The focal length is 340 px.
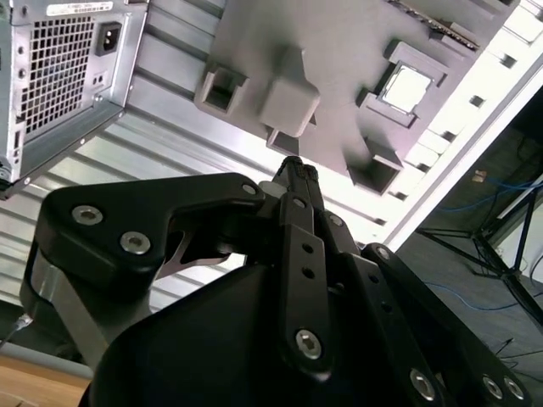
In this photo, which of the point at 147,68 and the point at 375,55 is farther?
the point at 147,68

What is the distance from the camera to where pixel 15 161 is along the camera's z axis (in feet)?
0.620

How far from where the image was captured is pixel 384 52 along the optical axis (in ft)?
0.968

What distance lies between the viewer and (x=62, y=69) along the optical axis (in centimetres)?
22.4

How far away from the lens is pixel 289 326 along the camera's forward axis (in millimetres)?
66

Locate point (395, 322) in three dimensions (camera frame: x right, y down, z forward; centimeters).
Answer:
(3.0, 2.9, 7.9)

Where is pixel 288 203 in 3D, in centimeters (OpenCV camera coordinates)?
(0.6, 0.1, 12.1)

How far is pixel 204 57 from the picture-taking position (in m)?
0.310

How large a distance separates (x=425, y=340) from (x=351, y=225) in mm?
314

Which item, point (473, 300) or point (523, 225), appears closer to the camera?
point (523, 225)

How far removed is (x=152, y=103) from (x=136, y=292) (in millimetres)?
301

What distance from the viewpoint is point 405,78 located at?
29.3 centimetres

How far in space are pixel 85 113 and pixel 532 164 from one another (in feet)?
4.794

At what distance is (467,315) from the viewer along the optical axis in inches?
66.16

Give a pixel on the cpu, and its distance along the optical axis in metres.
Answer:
[406,87], 0.297 metres

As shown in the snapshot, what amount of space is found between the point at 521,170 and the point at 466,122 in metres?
1.182

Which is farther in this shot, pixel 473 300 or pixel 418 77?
pixel 473 300

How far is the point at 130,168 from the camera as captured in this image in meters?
0.376
